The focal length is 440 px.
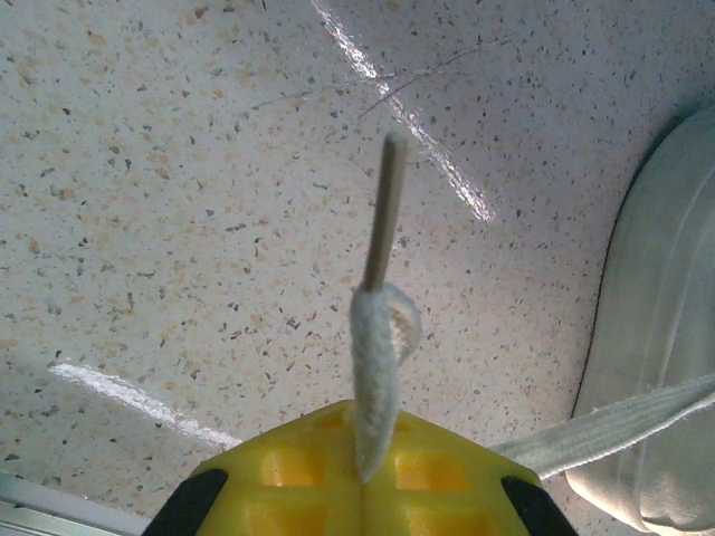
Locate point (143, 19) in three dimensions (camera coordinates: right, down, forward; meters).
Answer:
(-0.063, -0.074, 0.128)

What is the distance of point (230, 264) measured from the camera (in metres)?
0.15

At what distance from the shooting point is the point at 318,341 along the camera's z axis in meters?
0.17

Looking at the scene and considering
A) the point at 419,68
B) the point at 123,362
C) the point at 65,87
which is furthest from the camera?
the point at 419,68

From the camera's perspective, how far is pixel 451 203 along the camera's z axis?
0.632ft

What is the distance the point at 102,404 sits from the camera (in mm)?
143

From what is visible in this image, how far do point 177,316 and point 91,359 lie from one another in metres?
0.03

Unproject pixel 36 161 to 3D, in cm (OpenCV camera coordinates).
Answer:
(-9.1, -3.0, 12.3)

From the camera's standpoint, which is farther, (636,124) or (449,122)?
(636,124)

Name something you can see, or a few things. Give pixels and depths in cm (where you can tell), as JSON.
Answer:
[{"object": "lace", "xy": [375, 369]}, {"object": "shoe", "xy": [659, 335], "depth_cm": 23.6}]

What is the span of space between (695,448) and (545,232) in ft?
0.46

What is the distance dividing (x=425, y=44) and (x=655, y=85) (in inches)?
6.23

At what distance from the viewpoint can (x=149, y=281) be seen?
14.2 centimetres

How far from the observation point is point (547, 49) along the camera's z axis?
0.660 ft

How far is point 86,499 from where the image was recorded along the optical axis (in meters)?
0.15

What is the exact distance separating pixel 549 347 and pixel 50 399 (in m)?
0.23

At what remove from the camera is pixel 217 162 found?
0.14m

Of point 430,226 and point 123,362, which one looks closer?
point 123,362
